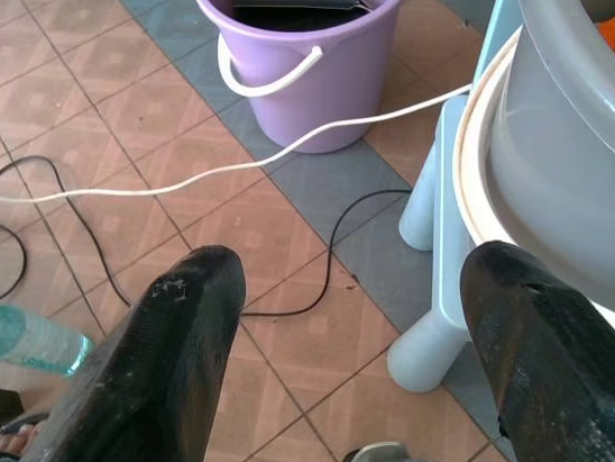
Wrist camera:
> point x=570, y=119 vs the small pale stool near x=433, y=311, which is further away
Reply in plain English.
The small pale stool near x=433, y=311 lies farther out.
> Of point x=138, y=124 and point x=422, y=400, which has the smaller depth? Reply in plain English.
Point x=422, y=400.
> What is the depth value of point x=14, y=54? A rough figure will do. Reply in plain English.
Maybe 1.05 meters.
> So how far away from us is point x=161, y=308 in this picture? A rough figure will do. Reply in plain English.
I'd say 0.07 meters.
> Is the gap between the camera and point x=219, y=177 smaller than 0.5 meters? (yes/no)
no
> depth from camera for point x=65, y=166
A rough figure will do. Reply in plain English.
That's 0.91 meters.
